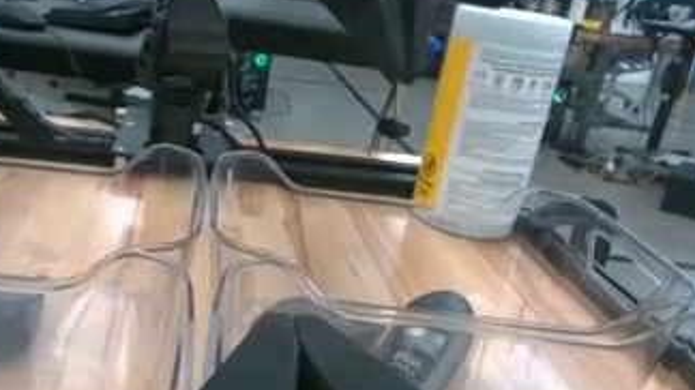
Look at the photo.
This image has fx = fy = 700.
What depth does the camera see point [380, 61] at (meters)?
Roughly 0.352 meters.

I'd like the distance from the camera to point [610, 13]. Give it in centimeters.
Point [610, 13] sits about 488.1 centimeters away.

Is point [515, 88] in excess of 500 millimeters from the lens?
yes

